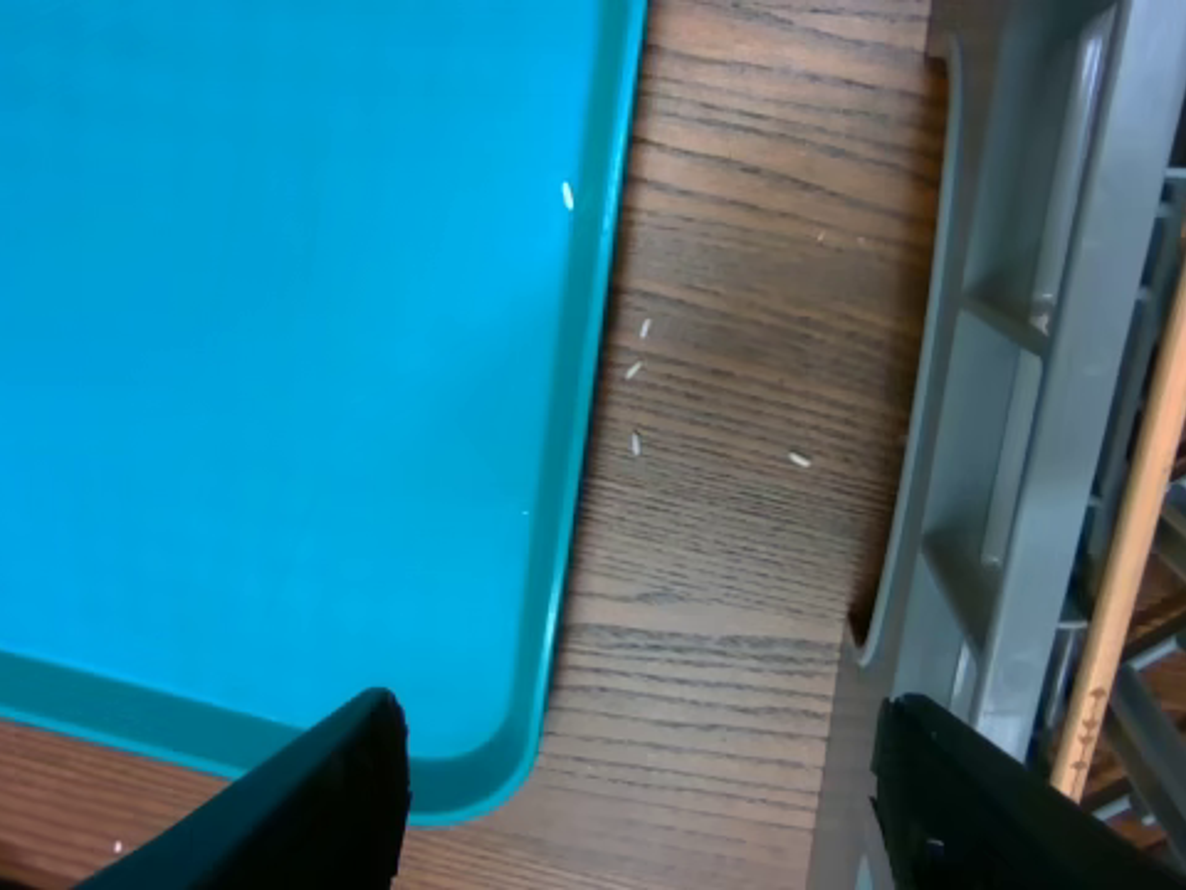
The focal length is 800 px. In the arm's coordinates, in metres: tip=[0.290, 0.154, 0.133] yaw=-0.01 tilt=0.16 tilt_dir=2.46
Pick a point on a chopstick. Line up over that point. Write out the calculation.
Chopstick: pixel (1164, 394)
Going straight down, the gripper lands at: (707, 407)
Error right in the picture ≈ 0.067 m
Error up in the picture ≈ 0.036 m
Picture right, in the arm's axes = (cos(yaw), sin(yaw)) = (cos(-0.01), sin(-0.01)) = (1.000, -0.010)
Picture up, in the arm's axes = (-sin(yaw), cos(yaw)) = (0.010, 1.000)
Move = error right * picture right + error up * picture up = 0.067 * (1.000, -0.010) + 0.036 * (0.010, 1.000) = (0.067, 0.035) m
New position = tip + move = (0.290, 0.154) + (0.067, 0.035) = (0.357, 0.189) m
Length of the move = sqrt(0.067^2 + 0.035^2) = 0.076 m
Lined up to begin with (within 0.02 m)? 0.076 >= 0.02, so no
